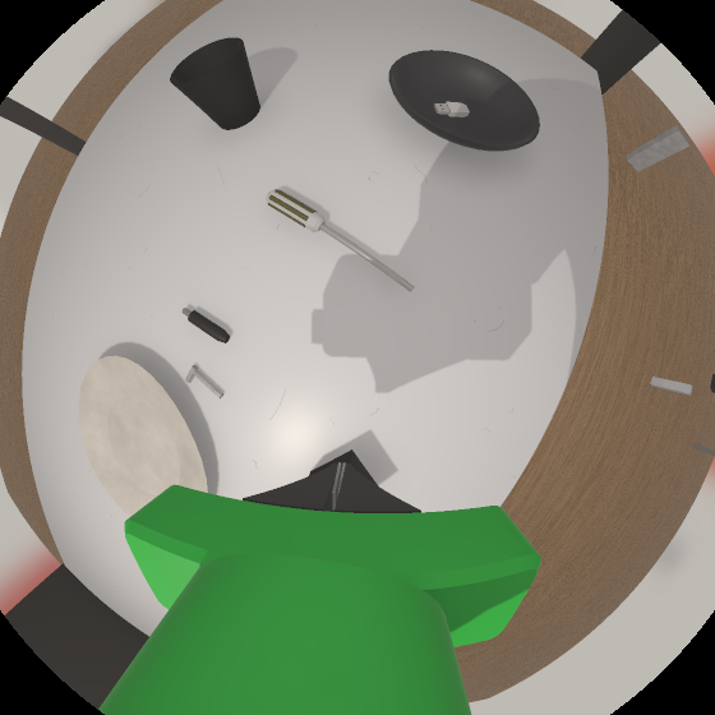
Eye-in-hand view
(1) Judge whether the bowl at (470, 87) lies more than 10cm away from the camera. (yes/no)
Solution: Yes
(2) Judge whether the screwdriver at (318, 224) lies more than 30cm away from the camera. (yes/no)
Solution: No
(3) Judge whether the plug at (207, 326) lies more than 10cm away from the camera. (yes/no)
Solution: Yes
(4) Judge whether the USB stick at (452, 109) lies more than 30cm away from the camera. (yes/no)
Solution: No
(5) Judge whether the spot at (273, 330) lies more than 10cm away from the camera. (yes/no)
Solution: Yes
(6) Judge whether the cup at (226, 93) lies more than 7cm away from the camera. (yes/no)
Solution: Yes
